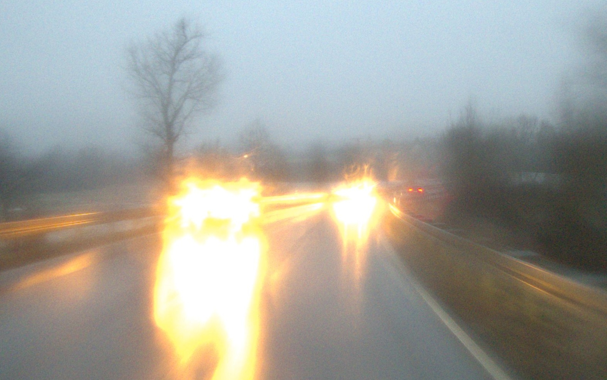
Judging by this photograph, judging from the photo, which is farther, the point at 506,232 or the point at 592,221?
the point at 506,232

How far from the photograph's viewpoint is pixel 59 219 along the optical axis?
13718 millimetres

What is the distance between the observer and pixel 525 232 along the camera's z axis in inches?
593

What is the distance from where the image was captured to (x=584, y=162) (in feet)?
42.8

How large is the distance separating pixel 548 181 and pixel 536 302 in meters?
8.03

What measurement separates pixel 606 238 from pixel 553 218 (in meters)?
2.55

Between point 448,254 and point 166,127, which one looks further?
point 166,127

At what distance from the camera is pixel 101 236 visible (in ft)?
58.3

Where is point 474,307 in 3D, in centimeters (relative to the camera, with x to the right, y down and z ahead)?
(226, 148, 821)

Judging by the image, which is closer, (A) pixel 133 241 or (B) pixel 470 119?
(A) pixel 133 241

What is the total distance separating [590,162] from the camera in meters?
12.9

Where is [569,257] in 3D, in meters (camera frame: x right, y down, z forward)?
(6.17, 1.48, 14.34)

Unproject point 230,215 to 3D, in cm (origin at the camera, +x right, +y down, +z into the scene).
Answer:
(-226, 76, 1935)

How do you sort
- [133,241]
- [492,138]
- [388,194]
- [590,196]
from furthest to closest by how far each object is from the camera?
1. [492,138]
2. [388,194]
3. [133,241]
4. [590,196]

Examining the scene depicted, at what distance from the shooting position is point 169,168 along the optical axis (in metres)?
66.1

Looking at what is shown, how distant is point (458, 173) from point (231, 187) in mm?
21953

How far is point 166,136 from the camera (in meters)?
65.4

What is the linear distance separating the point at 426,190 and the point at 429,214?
59.8m

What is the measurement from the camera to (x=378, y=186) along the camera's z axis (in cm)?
2527

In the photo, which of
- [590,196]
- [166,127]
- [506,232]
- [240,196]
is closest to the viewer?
[590,196]

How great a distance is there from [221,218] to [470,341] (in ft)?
44.9

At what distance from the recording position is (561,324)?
721 centimetres

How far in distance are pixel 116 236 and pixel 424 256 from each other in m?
8.89
